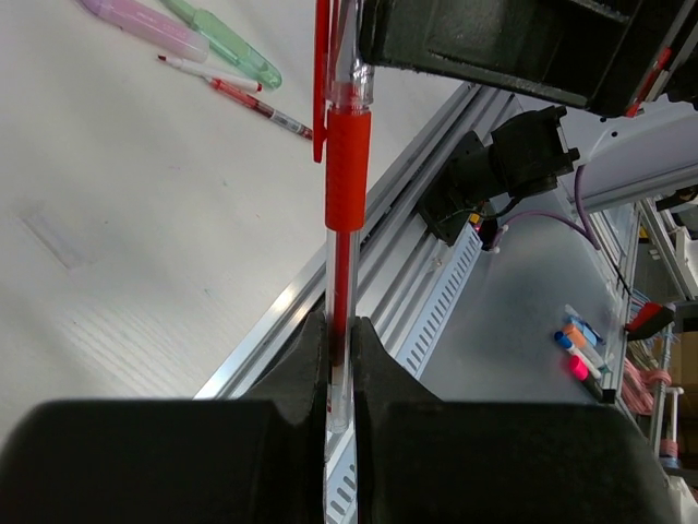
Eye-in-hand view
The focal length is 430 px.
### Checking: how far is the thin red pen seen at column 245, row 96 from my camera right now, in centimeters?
36.6cm from the camera.

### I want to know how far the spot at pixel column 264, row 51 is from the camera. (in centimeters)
Roughly 39.9cm from the viewpoint.

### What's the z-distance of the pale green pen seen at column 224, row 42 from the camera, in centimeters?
The camera is 35.8cm from the pale green pen seen at column 224, row 42.

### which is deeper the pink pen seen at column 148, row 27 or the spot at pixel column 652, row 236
The spot at pixel column 652, row 236, by depth.

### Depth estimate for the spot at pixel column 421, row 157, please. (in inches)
It's 20.8in away.

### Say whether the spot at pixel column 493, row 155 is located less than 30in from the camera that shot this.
yes

